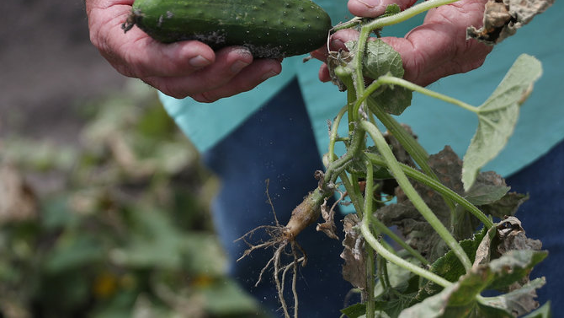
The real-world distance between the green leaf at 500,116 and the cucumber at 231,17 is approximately 8.3 inches.
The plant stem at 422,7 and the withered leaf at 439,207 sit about 6.0 inches from each other.
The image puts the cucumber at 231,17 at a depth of 31.6 inches.
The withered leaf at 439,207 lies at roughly 32.5 inches from the camera.
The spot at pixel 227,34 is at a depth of 31.7 inches.
